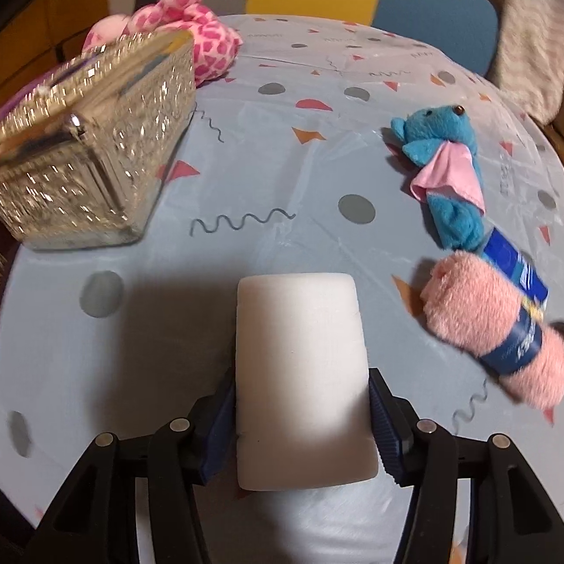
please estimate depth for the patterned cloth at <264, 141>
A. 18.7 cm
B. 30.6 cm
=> A.
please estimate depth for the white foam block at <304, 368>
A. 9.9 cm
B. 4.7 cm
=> A.
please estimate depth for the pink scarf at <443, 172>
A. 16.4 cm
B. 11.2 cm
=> A.
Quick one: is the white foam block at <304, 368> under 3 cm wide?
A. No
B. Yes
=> A.
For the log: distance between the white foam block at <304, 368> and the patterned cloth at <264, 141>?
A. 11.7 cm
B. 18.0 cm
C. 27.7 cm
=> B.
